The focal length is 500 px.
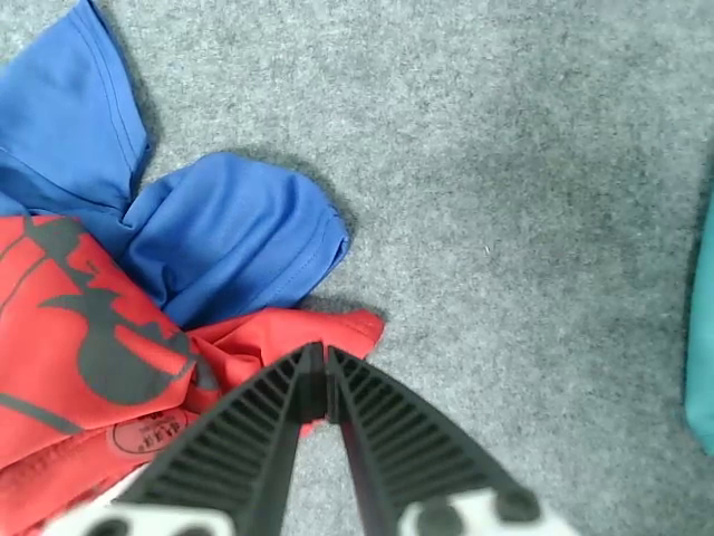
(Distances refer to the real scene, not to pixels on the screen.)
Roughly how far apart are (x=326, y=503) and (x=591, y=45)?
265 millimetres

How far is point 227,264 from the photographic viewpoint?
0.836 feet

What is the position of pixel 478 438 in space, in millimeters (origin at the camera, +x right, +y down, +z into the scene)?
(62, 85, 253)

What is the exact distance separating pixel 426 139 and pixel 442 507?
21.0cm

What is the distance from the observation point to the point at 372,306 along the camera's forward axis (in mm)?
259

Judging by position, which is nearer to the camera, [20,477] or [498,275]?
[20,477]

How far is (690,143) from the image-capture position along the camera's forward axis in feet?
0.79

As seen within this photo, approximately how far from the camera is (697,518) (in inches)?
9.34

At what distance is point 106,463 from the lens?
187 millimetres

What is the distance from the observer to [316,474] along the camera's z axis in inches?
10.34

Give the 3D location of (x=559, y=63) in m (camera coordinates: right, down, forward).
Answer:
(0.100, -0.101, 0.248)

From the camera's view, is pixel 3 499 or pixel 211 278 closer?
pixel 3 499

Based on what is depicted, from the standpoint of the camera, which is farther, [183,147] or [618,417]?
[183,147]

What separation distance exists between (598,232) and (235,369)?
0.608ft

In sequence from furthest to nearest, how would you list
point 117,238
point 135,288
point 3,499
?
point 117,238, point 135,288, point 3,499

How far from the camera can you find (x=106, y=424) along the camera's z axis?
0.19m

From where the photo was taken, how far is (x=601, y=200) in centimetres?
24.4

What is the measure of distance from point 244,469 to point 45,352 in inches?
5.44

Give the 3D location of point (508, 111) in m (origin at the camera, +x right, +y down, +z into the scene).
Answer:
(0.076, -0.079, 0.251)

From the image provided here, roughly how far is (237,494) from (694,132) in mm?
260

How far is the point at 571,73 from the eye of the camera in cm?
24.7

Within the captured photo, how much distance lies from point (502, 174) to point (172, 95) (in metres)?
0.18

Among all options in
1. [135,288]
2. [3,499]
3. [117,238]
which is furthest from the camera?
[117,238]
